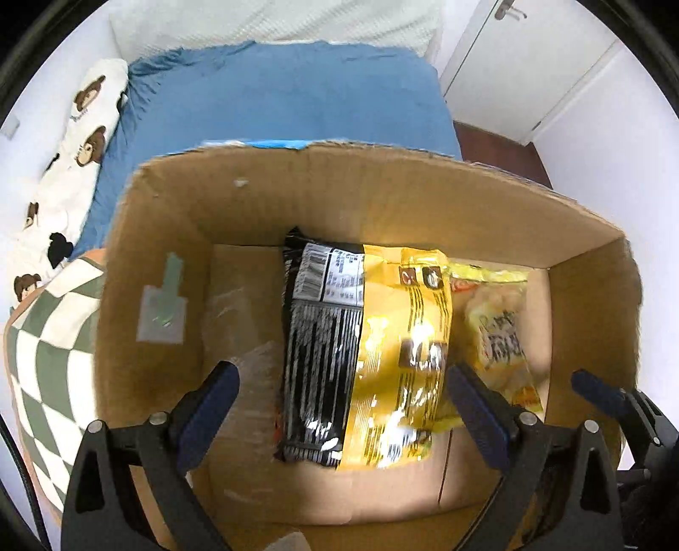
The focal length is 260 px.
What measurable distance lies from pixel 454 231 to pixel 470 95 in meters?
1.732

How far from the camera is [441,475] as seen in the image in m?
0.169

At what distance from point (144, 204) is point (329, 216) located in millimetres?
98

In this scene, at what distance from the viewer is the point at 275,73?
0.639 meters

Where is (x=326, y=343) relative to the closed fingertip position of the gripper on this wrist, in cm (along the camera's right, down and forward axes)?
(-0.8, -0.7, 1.1)

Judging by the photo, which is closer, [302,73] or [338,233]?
[338,233]

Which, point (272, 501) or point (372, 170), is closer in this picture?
point (372, 170)

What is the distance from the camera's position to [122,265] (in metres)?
0.087

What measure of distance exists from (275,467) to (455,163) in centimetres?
21.8

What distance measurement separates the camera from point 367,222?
0.474 feet

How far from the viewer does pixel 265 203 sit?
12.7 centimetres

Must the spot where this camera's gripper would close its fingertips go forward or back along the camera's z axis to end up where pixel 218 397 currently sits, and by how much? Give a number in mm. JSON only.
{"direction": "back", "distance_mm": 42}

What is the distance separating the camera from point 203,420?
75mm

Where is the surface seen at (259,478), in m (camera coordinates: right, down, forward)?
(-0.063, 0.141, 0.156)

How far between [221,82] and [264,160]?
91.8cm

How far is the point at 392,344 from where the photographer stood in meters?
0.143

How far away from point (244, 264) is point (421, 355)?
0.439 feet

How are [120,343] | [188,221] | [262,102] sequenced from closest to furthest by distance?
[120,343] < [188,221] < [262,102]

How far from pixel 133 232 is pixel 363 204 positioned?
0.114 meters

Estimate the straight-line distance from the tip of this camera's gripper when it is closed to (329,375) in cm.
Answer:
1.5

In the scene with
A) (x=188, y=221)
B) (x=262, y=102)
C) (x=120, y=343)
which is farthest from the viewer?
(x=262, y=102)

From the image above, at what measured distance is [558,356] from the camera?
0.602ft

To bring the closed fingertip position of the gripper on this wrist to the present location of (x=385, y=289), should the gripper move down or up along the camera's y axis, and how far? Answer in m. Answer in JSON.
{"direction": "up", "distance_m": 0.037}

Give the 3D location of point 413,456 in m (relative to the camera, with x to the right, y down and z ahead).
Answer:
(0.046, 0.105, 0.141)

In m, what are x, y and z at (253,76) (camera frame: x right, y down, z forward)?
(-0.299, -0.738, 0.626)

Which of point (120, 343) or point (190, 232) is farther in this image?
point (190, 232)

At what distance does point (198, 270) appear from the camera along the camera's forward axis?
0.528 feet
